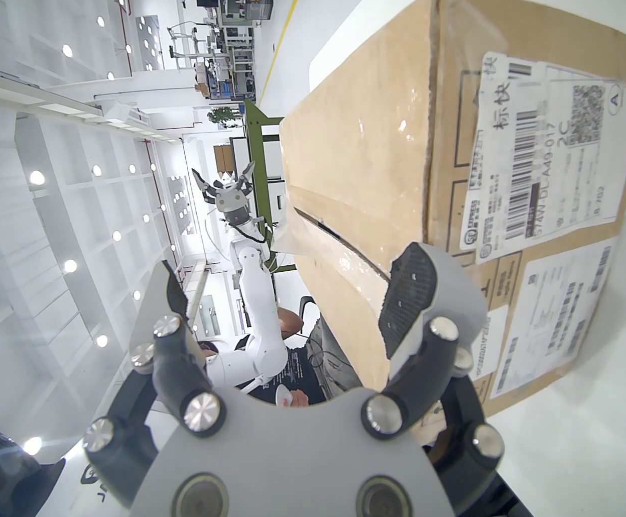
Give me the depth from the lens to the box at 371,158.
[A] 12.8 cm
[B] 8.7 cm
[A]
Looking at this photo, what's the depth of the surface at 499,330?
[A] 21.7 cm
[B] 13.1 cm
[B]
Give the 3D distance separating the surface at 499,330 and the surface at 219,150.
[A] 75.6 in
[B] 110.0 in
[A]
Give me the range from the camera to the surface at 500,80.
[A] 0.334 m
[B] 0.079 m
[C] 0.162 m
[B]
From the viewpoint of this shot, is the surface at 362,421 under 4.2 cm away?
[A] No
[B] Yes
[A]
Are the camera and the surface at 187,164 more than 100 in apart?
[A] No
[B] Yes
[B]
